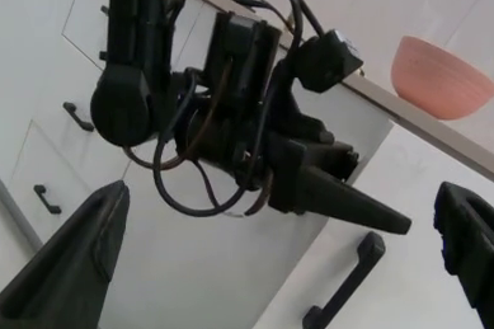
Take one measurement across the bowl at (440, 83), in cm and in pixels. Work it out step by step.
Actual span ≈ 13.3 cm
Endpoints: (395, 57), (480, 107)
Apparent span = sqrt((480 - 395)^2 + (107 - 57)^2) = 99 px
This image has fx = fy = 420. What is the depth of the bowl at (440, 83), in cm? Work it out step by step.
Depth = focal length * actual span / apparent span = 420 * 13.3 / 99 = 56.4 cm
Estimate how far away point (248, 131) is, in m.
0.316
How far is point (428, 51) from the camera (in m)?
0.517
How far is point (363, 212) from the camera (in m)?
0.264
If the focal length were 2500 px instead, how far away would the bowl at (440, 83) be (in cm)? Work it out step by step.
Depth = focal length * actual span / apparent span = 2500 * 13.3 / 99 = 335.9 cm
